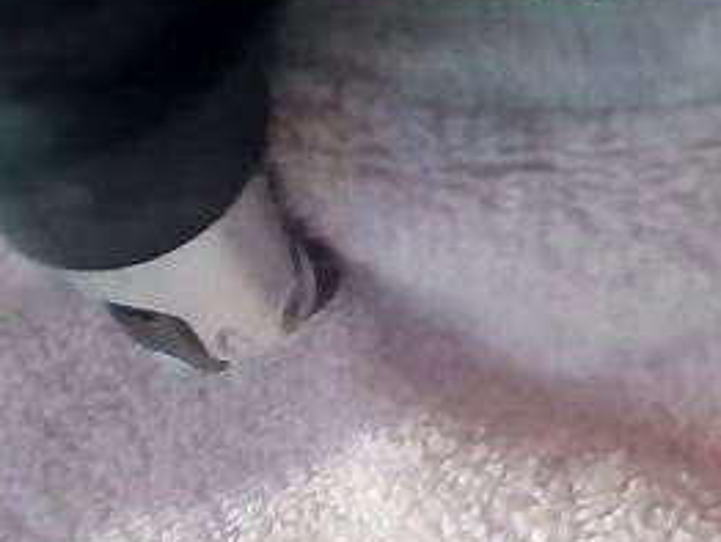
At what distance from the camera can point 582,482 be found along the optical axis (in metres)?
0.116

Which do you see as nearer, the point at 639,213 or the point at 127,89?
the point at 127,89

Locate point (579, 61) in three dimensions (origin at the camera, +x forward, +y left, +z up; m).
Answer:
(0.100, -0.027, 0.026)

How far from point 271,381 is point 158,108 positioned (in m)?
0.062

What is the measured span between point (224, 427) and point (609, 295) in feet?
0.188

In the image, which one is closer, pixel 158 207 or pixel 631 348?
pixel 158 207

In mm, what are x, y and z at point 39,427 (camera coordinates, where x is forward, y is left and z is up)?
(121, 46, -22)

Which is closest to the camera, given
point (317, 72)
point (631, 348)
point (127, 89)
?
point (127, 89)

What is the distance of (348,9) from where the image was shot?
0.096 meters

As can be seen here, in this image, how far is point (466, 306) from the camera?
114 millimetres

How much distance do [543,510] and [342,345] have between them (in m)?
0.035

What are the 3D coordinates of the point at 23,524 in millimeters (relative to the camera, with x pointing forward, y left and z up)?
(121, 48, -36)

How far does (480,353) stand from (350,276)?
0.021 meters

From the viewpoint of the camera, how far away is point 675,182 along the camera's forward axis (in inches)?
4.03

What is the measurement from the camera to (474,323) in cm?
11.6

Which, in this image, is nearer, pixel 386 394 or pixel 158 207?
pixel 158 207

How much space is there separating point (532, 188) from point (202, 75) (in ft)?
0.166

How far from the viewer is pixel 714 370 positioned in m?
0.122

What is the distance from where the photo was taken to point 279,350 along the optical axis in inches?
4.64

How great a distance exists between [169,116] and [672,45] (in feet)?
0.212

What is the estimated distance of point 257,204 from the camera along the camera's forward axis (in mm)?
94

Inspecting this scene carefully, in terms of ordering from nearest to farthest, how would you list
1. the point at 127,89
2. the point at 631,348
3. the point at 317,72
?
the point at 127,89 < the point at 317,72 < the point at 631,348

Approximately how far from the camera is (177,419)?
12.2 centimetres
